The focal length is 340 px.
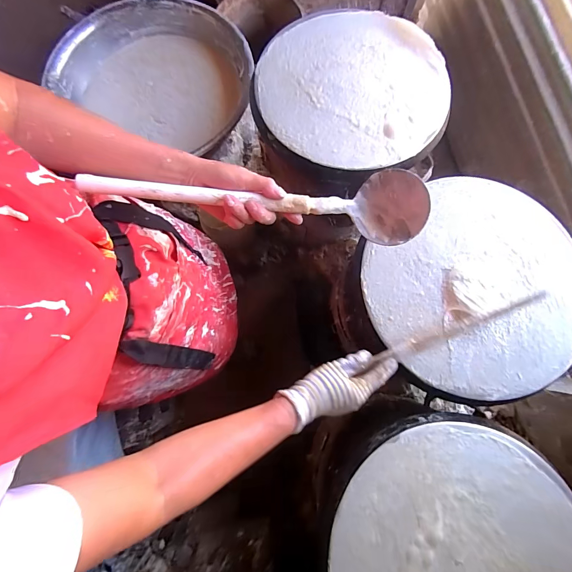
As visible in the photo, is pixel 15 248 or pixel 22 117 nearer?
pixel 15 248

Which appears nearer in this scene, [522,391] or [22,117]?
[22,117]

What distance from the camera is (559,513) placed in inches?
19.58

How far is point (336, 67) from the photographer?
0.64 metres

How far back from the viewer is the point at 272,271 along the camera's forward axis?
1.35 m

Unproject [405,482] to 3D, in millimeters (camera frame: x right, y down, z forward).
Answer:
(170, 279, 501)

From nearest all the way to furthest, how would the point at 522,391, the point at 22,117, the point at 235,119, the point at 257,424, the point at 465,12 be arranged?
the point at 22,117, the point at 257,424, the point at 522,391, the point at 235,119, the point at 465,12

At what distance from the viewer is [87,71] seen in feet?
3.03

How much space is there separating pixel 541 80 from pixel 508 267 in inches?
37.93

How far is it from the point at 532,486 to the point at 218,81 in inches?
43.52

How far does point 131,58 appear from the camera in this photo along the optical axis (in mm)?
955

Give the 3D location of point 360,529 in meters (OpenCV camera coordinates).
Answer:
(0.104, 0.339, 0.494)

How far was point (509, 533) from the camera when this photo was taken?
0.49 m

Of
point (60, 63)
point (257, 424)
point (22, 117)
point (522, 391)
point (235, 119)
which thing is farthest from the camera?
point (60, 63)

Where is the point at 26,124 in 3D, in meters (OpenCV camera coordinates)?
(-0.268, -0.167, 0.342)

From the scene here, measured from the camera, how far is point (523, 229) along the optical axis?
58.8 centimetres

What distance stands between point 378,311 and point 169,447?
0.35 m

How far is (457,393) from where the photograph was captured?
0.54 metres

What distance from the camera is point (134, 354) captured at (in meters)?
0.42

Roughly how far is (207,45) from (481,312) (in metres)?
0.99

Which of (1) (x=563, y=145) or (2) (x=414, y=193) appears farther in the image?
(1) (x=563, y=145)

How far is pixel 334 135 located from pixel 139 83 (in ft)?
2.21

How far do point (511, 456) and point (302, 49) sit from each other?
80.7 cm
